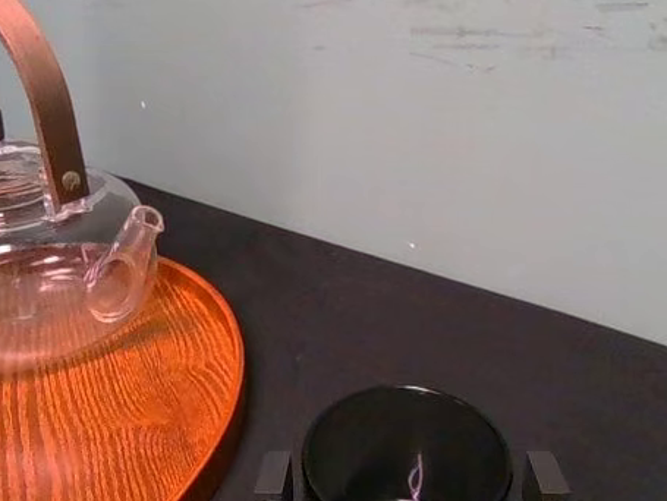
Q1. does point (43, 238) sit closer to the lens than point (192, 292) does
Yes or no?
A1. Yes.

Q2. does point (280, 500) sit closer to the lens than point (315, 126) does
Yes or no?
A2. Yes.

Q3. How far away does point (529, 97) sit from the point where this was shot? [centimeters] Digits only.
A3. 34.5

